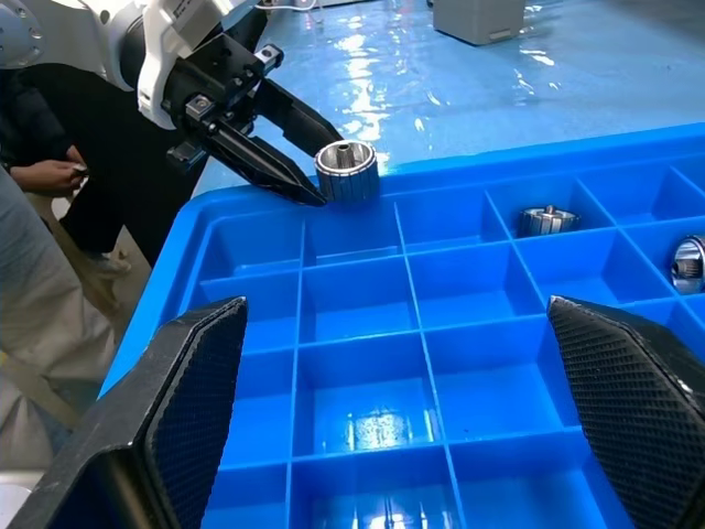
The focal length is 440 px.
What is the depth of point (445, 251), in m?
0.21
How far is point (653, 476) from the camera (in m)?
0.07
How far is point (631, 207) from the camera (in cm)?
24.8
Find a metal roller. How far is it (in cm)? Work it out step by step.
Position in the image: (346, 164)
Opposite edges: (342, 140), (351, 202)
Apparent size = √((351 − 342)² + (202 − 140)²) = 63 px
True size ≈ 3.5 cm
Depth = focal length × true size ÷ apparent size = 440 × 3.5 ÷ 63 = 24.4 cm
